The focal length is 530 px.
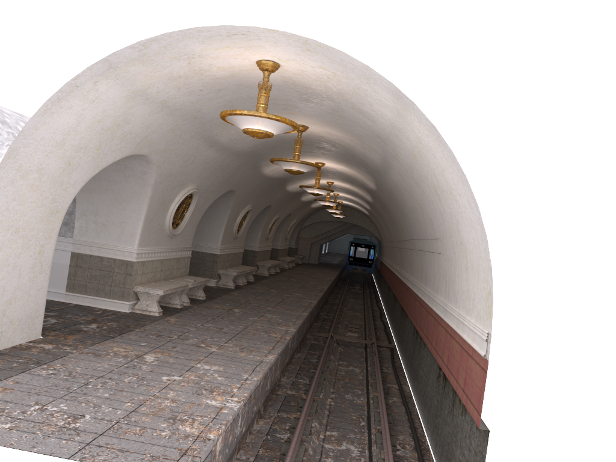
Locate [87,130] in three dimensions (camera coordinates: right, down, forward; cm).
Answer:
(-282, -128, 683)

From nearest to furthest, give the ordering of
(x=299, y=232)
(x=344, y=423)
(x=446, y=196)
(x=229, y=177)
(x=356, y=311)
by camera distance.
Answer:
(x=446, y=196) → (x=344, y=423) → (x=229, y=177) → (x=356, y=311) → (x=299, y=232)

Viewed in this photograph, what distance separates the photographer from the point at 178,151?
959 centimetres

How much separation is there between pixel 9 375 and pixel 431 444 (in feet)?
19.5

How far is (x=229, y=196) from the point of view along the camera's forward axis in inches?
605

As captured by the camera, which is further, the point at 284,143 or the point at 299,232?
the point at 299,232

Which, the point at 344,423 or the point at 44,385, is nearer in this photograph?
the point at 44,385

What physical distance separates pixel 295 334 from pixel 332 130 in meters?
4.13

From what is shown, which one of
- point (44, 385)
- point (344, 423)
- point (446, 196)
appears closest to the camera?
point (44, 385)

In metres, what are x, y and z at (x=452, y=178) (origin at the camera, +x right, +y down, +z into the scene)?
(1.61, -0.58, 5.94)

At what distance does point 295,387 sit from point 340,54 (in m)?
6.86

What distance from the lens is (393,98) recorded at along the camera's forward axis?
5855 mm

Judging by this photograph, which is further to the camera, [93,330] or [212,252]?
[212,252]

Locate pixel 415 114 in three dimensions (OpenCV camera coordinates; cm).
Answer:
(114, -124, 567)

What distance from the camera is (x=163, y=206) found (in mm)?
10764

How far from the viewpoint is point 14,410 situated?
15.8 ft

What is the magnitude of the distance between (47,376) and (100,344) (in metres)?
1.66

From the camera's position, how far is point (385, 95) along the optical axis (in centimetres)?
598

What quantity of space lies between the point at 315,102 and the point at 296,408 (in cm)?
510

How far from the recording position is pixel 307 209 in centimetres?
2993

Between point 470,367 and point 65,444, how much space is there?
414cm

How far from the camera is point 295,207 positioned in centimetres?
2597

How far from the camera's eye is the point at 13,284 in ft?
21.8
